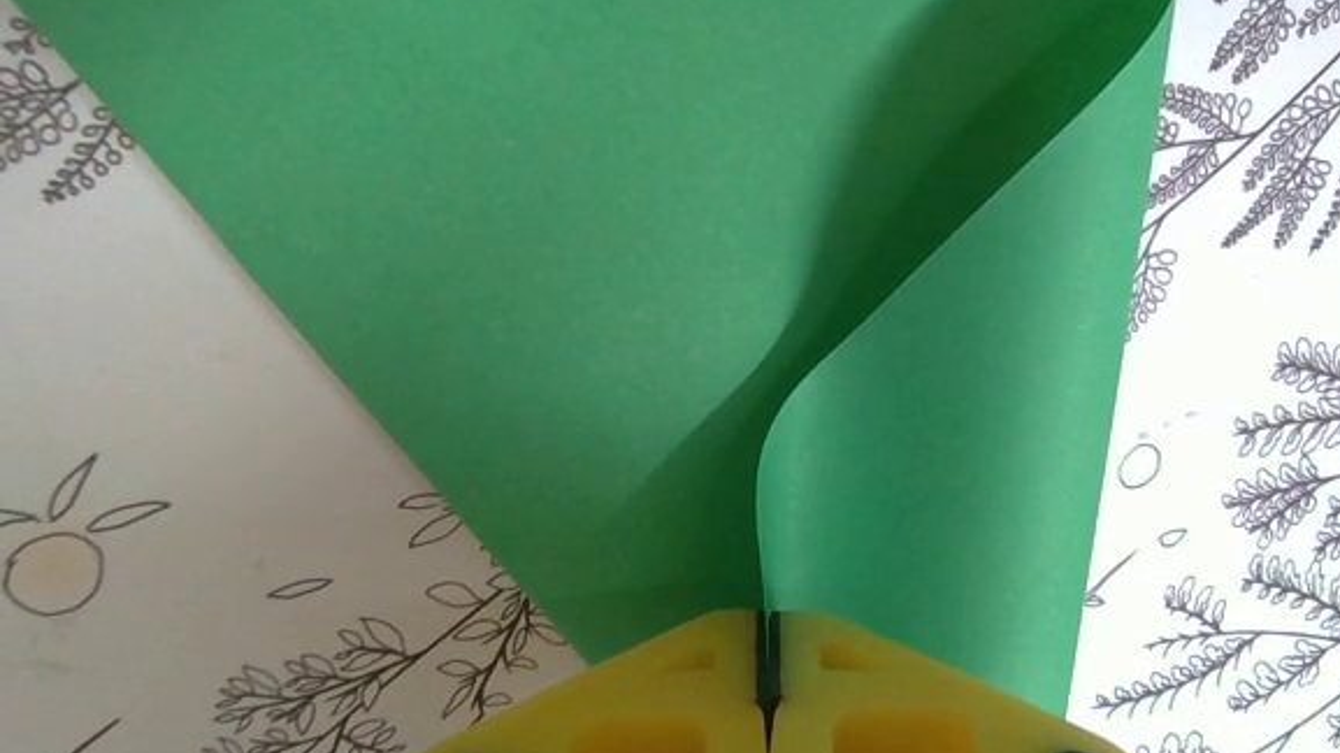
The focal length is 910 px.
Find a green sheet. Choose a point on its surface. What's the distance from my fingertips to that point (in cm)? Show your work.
Where the fingertips would meet: at (768, 655), depth ≈ 9.4 cm
Green sheet: at (709, 235), depth ≈ 9.3 cm
Ahead = object depth − fingertip depth = 9.3 − 9.4 = -0.1 cm
Right of the fingertips ≈ -0.6 cm
Down from the fingertips ≈ -4.3 cm
Straight-line distance = √(ahead² + right² + down²) = √((-0.1)² + (-0.6)² + (-4.3)²) = 4.3 cm
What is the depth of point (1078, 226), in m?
0.098
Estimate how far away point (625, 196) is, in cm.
9.0
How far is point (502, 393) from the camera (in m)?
0.090
